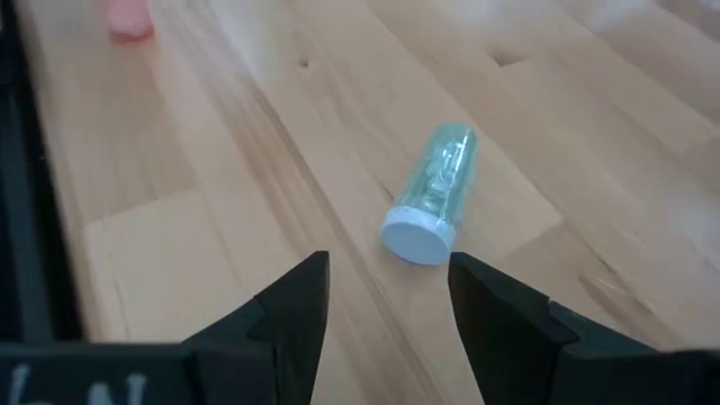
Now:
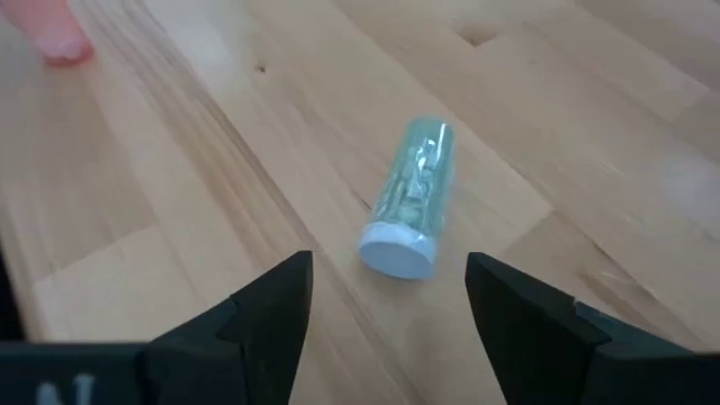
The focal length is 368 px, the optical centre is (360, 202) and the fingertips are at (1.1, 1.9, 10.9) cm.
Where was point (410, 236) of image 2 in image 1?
[431, 222]
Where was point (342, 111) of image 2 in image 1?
[374, 110]
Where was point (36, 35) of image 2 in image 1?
[110, 11]
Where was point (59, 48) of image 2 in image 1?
[126, 26]
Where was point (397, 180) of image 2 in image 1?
[421, 175]
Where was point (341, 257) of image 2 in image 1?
[362, 237]
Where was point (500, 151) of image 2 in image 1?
[516, 160]
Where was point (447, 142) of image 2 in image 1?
[469, 148]
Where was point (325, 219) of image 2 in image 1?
[350, 202]
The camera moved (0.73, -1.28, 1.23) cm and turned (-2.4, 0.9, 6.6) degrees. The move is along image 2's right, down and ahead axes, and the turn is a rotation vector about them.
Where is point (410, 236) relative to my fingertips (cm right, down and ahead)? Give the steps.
Match in image 1: (431, 222)
Lens distortion: small
Without the rotation = (431, 222) rotated by (2.4, -0.9, -6.6) degrees = (426, 199)
Parallax in y = 199 - 236 = -37 px
Pixels from centre = 199 - 202 = -3 px
Depth = (focal length * move down - pixels from centre * move ahead) / parallax = (368 * (-1.28) - (-3) * 1.23) / (-37) = (-471.04 - (-3.69)) / (-37) = -467.35 / (-37) = 12.6 cm
Right of the camera = (x - centre x) * depth / focal length = (410 - 360) * 12.6 / 368 = 1.7 cm
Down from the camera = (y - centre y) * depth / focal length = (236 - 202) * 12.6 / 368 = 1.2 cm
Offset = (right, down, depth) - fingertips = (1.7, 1.2, 12.6) - (1.1, 1.9, 10.9) = (0.6, -0.7, 1.7) cm
If I closed now, would that point be between the fingertips? no
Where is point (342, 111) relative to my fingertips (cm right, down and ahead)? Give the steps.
Match in image 1: (374, 110)
Lens distortion: small
Without the rotation = (374, 110) rotated by (2.4, -0.9, -6.6) degrees = (357, 93)
Parallax in y = 93 - 111 = -18 px
Pixels from centre = 93 - 202 = -109 px
Depth = (focal length * move down - pixels from centre * move ahead) / parallax = (368 * (-1.28) - (-109) * 1.23) / (-18) = (-471.04 - (-134.07)) / (-18) = -336.97 / (-18) = 18.7 cm
Right of the camera = (x - centre x) * depth / focal length = (342 - 360) * 18.7 / 368 = -0.9 cm
Down from the camera = (y - centre y) * depth / focal length = (111 - 202) * 18.7 / 368 = -4.6 cm
Offset = (right, down, depth) - fingertips = (-0.9, -4.6, 18.7) - (1.1, 1.9, 10.9) = (-2.0, -6.5, 7.8) cm
If I closed now, would that point be between the fingertips? no
